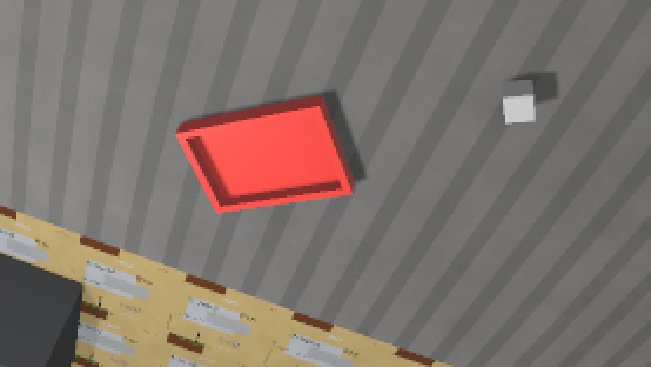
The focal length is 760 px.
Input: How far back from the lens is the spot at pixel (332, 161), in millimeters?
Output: About 458 millimetres from the camera.
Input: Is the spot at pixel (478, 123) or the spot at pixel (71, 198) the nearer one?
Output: The spot at pixel (478, 123), by the look of it.
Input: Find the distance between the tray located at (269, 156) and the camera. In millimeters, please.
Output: Estimated at 474 millimetres.
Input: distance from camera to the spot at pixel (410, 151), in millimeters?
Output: Somewhere near 458 millimetres.
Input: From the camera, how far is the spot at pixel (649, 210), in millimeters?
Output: 454 millimetres or so.
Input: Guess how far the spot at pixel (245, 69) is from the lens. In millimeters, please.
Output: Roughly 438 millimetres from the viewpoint.
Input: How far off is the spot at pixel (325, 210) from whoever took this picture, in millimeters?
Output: The camera is 500 millimetres from the spot at pixel (325, 210).
